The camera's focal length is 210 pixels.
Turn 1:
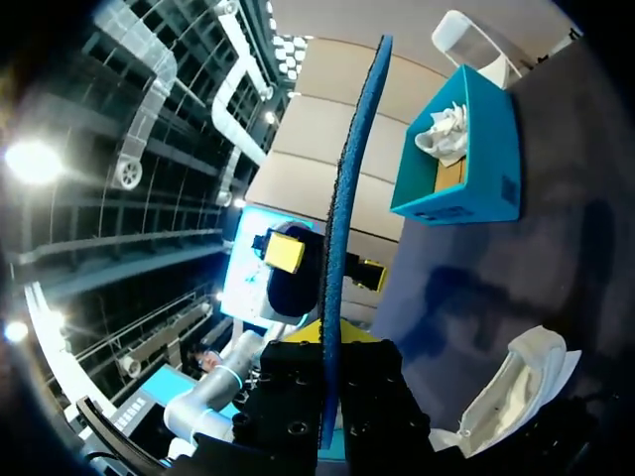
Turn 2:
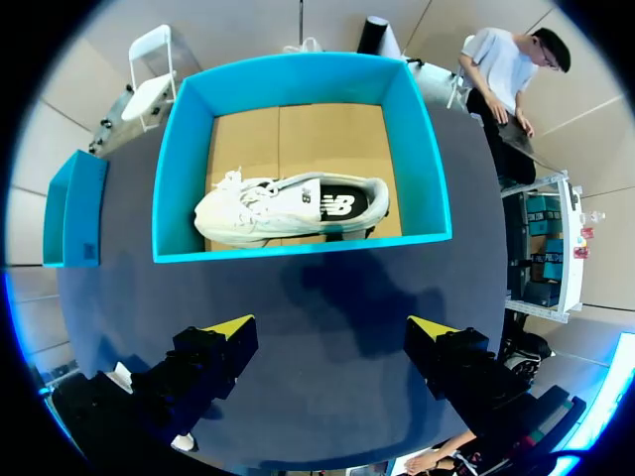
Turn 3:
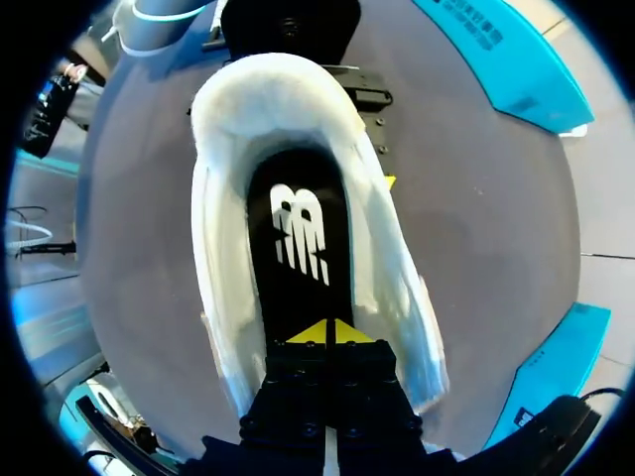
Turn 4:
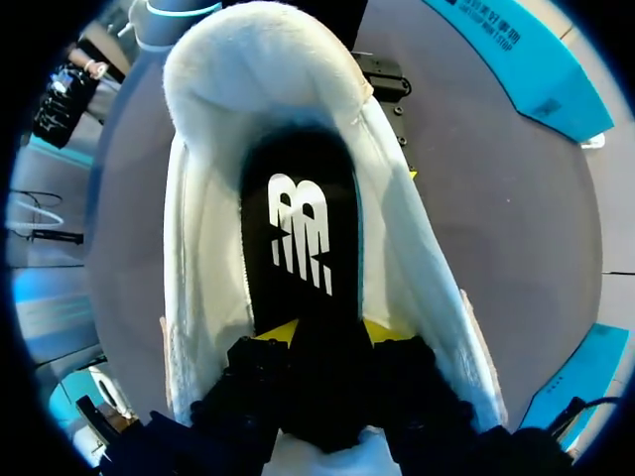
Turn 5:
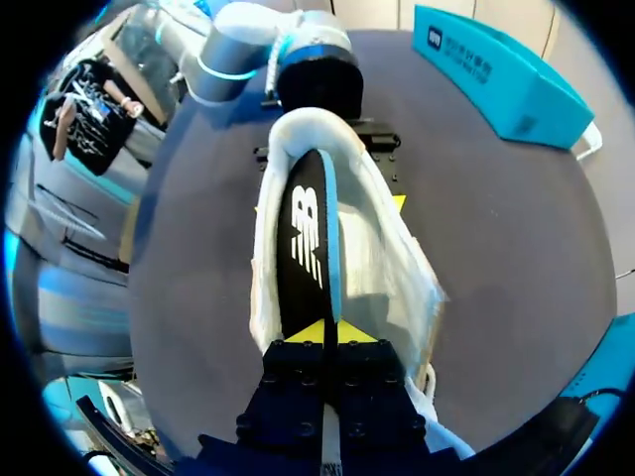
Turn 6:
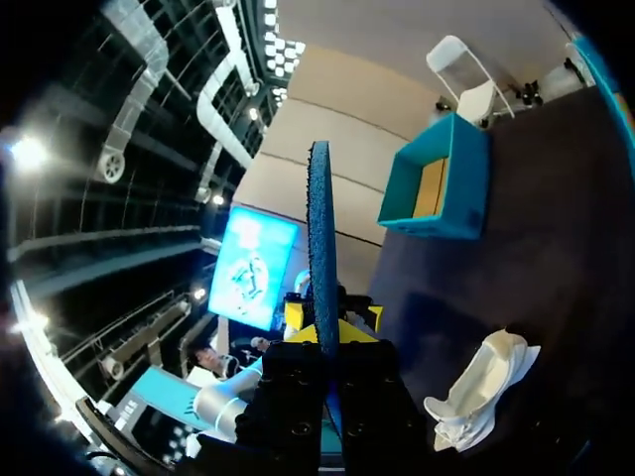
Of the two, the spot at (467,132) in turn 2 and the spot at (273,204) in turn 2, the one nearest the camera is the spot at (273,204) in turn 2.
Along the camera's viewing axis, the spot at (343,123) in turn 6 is 7ft out.
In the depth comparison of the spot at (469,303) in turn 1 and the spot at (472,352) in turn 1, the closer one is the spot at (472,352) in turn 1.
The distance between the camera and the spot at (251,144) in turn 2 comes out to 1ft.
